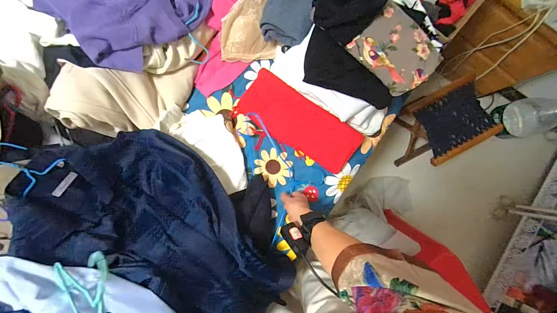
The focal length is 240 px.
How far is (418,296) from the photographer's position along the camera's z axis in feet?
0.872

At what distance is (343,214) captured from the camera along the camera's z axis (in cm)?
119.6

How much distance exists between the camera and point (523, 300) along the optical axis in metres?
1.065

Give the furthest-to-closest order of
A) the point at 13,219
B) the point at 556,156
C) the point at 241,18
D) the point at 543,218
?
the point at 556,156 > the point at 543,218 > the point at 241,18 > the point at 13,219

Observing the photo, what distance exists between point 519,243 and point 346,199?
0.834 metres

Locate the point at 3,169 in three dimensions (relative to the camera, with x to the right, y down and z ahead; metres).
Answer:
(-0.528, 0.026, 0.477)

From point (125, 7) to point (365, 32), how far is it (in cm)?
52.0

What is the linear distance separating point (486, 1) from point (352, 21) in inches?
35.14

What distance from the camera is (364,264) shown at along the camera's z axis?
33.9cm

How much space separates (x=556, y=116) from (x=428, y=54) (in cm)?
114.9

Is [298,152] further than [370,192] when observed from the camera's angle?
No

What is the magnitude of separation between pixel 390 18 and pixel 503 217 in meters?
1.359

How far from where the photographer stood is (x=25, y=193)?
1.614 feet

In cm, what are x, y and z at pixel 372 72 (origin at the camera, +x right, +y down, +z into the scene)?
(20.5, -18.2, 53.1)

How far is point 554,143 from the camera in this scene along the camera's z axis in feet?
4.219

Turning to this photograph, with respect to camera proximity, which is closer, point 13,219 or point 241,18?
point 13,219

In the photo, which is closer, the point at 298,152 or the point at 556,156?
the point at 298,152

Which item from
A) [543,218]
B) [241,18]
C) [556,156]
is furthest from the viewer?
[556,156]

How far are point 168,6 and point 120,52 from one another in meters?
0.154

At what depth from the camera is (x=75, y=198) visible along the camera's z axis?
0.540 m

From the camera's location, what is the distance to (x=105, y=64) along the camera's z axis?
21.21 inches

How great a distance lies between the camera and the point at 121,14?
53.8cm

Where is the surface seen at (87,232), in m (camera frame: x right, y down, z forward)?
(-0.419, 0.167, 0.539)
